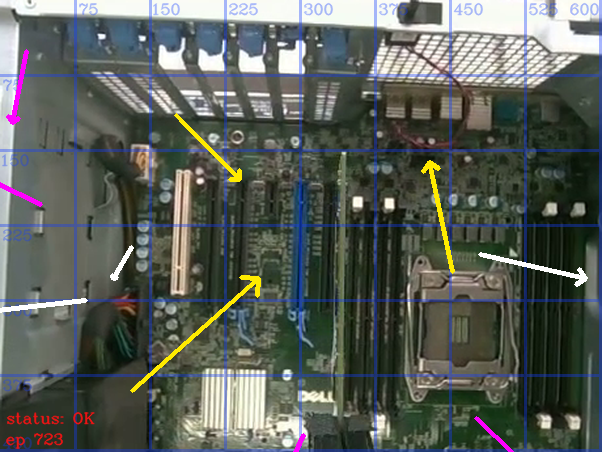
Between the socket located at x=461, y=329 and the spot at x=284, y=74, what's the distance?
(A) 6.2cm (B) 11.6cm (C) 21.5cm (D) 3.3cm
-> (C)
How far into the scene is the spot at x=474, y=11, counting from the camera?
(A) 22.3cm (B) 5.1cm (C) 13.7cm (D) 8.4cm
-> (A)
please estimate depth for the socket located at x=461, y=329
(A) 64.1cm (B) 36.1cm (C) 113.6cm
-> (B)
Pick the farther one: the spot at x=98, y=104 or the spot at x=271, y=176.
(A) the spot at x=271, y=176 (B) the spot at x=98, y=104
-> (A)
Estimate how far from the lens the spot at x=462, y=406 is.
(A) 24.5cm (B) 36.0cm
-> (B)
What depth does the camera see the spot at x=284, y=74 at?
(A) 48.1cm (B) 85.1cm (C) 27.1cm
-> (C)
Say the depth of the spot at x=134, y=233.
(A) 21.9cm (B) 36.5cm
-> (B)
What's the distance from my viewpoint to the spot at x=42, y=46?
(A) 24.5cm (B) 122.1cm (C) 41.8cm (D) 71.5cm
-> (A)
